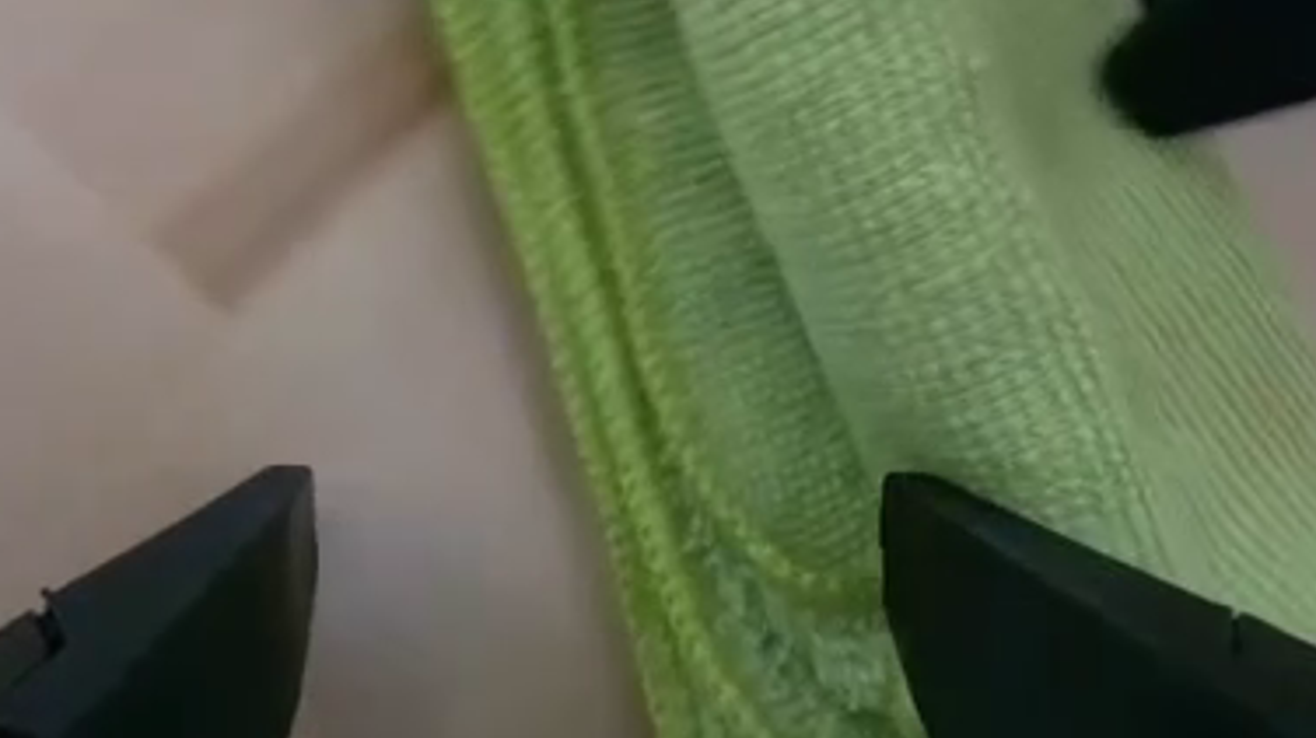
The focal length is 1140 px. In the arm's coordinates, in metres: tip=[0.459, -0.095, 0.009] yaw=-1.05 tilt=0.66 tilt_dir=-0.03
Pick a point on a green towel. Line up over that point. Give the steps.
Green towel: at (880, 271)
Going straight down, the gripper lands at: (601, 519)
Offset right in the image ≈ 0.018 m
Offset up in the image ≈ 0.021 m
Image right, in the arm's axes = (cos(yaw), sin(yaw)) = (cos(-1.05), sin(-1.05)) = (0.498, -0.867)
Image up, in the arm's axes = (-sin(yaw), cos(yaw)) = (0.867, 0.498)
Move = offset right * image right + offset up * image up = 0.018 * (0.498, -0.867) + 0.021 * (0.867, 0.498) = (0.027, -0.005) m
Target = tip + move = (0.459, -0.095) + (0.027, -0.005) = (0.486, -0.100) m
Distance to move = sqrt(0.027^2 + (-0.005)^2) = 0.027 m
Already lined up (within 0.02 m)? 0.027 >= 0.02, so no
